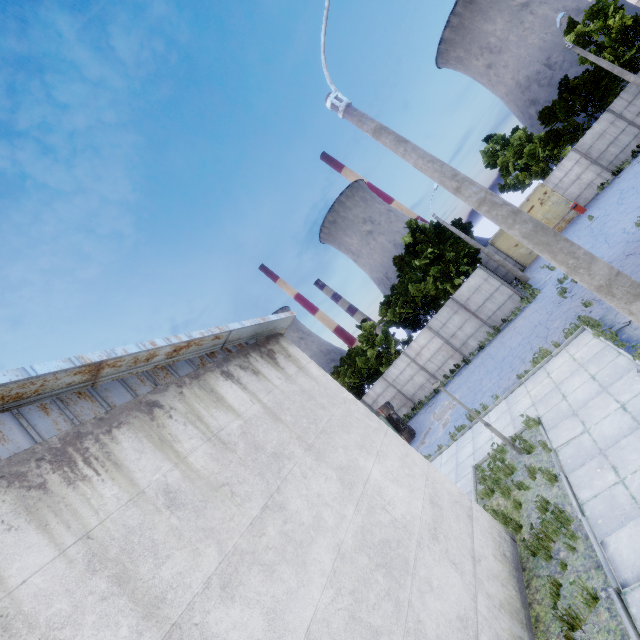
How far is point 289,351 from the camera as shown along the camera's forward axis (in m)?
8.87

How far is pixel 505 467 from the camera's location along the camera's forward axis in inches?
380

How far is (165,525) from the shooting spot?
4.11 metres

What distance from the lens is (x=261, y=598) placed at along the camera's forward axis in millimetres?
4059

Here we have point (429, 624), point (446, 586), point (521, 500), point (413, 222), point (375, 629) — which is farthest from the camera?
point (413, 222)

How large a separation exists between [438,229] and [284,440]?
2994 cm

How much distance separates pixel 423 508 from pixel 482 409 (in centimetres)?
894

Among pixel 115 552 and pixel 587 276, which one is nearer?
pixel 115 552

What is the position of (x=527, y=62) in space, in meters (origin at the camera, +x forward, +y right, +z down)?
(76.56, 49.65, -61.61)

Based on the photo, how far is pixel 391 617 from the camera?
4758 millimetres

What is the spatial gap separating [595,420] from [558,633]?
5032 millimetres

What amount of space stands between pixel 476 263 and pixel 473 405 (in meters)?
12.3

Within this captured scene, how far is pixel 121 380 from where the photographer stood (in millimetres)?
5367

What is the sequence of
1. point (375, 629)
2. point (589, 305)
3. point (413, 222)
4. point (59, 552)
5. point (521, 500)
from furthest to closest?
point (413, 222) > point (589, 305) > point (521, 500) > point (375, 629) > point (59, 552)

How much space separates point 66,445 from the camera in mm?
4199

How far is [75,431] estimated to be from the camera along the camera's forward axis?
4.39 metres

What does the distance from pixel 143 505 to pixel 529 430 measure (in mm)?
11287

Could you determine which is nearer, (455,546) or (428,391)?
(455,546)

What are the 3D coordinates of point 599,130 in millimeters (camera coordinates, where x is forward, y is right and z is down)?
(24234, 21167, -14351)

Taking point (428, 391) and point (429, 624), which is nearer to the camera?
point (429, 624)

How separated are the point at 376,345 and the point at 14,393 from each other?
2596 cm

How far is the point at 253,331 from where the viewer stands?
8.05 m

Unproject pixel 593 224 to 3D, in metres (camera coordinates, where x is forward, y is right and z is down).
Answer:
(20.52, 17.53, -6.12)
